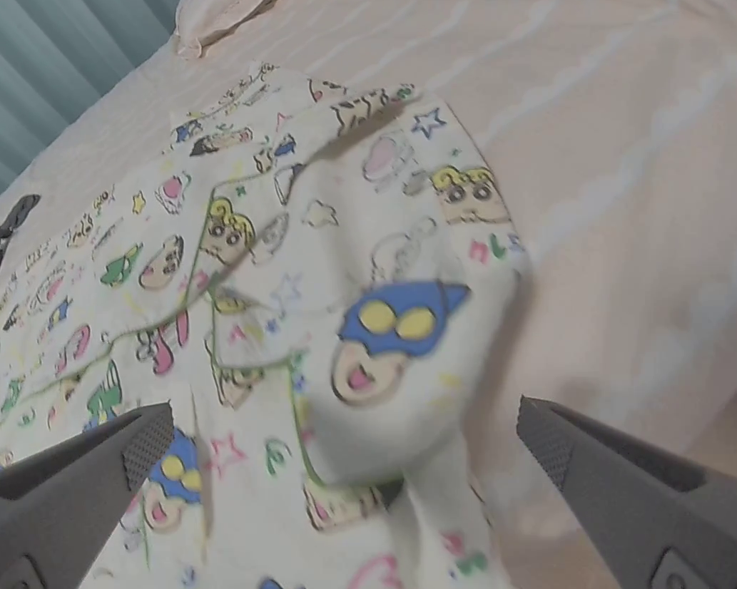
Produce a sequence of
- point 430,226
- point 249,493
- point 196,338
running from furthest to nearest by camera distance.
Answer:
point 196,338 → point 430,226 → point 249,493

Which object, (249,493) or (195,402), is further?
(195,402)

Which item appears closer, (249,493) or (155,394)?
(249,493)

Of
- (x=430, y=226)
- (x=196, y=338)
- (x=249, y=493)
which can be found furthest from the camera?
(x=196, y=338)

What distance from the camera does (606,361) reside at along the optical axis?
0.13 metres

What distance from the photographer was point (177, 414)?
0.18 m

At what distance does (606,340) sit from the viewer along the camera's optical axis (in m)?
0.13

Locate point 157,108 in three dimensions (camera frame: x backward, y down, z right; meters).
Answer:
(-0.490, -0.295, -0.345)

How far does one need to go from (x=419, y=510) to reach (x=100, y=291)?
0.940 ft

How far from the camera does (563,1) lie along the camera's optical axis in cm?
22.4

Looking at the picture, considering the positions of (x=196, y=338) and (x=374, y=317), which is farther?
(x=196, y=338)

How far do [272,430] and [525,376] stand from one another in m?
0.10

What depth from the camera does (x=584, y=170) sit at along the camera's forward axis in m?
0.16

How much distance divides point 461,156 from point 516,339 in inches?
3.94

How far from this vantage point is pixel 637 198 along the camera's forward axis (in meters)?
0.14

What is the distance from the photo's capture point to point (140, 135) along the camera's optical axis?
1.466 ft

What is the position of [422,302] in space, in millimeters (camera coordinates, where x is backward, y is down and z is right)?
(-131, 3, 19)

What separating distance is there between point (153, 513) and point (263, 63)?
452 mm

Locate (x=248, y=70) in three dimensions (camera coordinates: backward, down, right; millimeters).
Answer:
(-405, -287, -155)

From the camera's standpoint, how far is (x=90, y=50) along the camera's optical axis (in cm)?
101.7

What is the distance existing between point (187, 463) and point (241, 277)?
102 millimetres

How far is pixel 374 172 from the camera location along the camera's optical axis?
21.4 centimetres

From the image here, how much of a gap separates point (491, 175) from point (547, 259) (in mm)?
52
